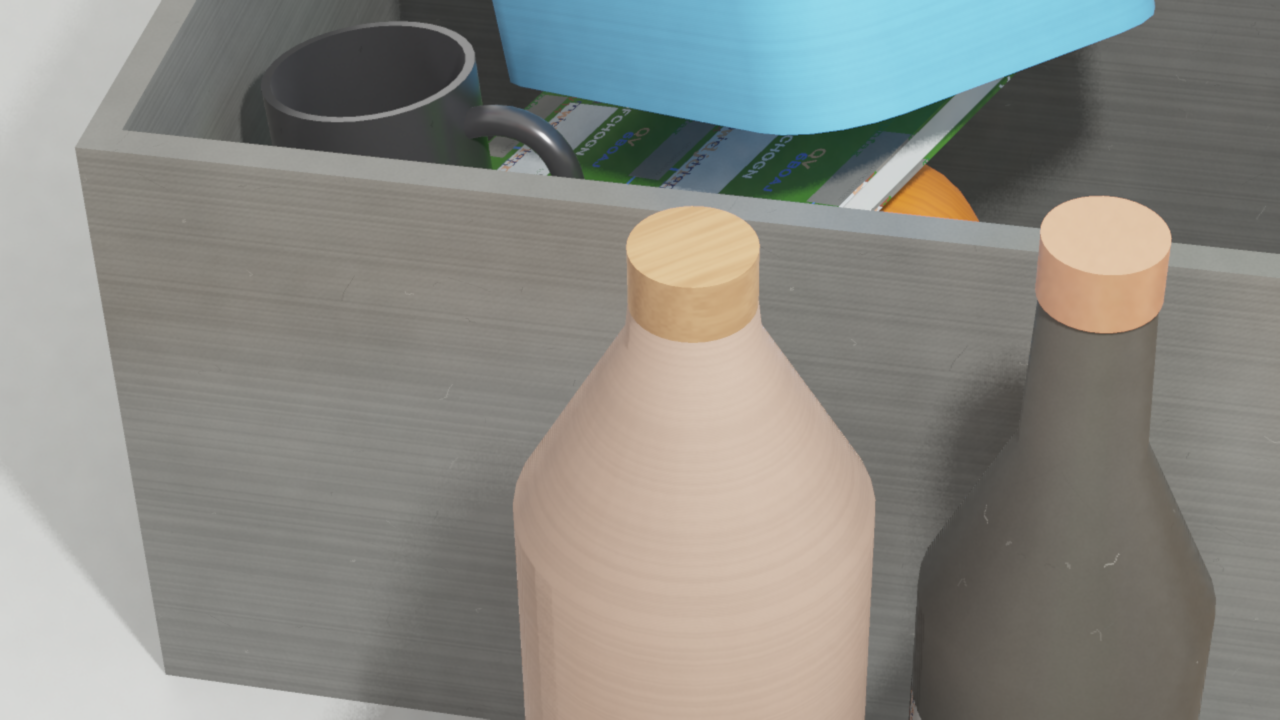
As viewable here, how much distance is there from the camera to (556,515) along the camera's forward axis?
26.95 inches

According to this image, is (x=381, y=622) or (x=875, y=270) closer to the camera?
(x=875, y=270)

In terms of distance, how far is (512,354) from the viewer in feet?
2.828

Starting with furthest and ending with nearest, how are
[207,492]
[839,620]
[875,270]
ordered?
[207,492] > [875,270] > [839,620]

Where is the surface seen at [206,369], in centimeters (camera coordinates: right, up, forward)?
(-13.3, -0.3, 89.1)

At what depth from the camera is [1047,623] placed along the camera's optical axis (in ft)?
2.341

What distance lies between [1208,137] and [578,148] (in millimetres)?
256

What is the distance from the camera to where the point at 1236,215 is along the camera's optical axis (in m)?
1.132

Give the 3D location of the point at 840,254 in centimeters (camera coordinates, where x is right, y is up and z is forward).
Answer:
(5.6, 3.0, 81.4)

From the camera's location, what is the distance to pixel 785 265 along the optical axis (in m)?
0.820

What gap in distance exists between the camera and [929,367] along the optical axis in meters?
0.834

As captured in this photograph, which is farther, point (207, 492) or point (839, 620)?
point (207, 492)

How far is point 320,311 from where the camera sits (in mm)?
866

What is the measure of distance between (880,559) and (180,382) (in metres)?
0.222

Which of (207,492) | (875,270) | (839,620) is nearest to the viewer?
(839,620)

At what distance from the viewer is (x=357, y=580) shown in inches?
36.90

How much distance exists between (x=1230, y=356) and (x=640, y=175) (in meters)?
0.242

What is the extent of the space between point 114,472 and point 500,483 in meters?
0.224

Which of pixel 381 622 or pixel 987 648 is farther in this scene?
pixel 381 622

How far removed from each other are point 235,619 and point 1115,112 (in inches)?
15.50

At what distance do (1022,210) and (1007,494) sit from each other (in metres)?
0.450

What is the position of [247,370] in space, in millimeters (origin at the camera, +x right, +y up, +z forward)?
(-120, -3, 887)

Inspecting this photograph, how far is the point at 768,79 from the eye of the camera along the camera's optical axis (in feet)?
2.733
